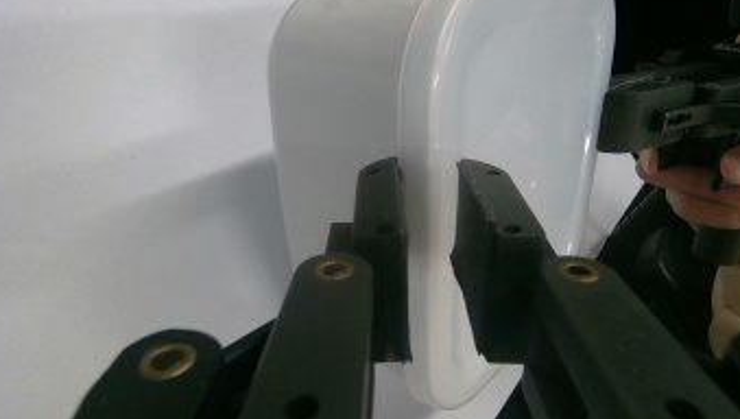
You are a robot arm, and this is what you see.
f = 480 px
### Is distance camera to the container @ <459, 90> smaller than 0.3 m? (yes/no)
Yes

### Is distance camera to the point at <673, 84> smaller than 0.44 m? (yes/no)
Yes

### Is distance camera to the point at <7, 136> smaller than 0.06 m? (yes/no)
No

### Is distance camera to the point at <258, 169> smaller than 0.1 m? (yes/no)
No

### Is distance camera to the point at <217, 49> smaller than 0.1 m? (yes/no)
No

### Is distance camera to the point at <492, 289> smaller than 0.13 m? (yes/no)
Yes

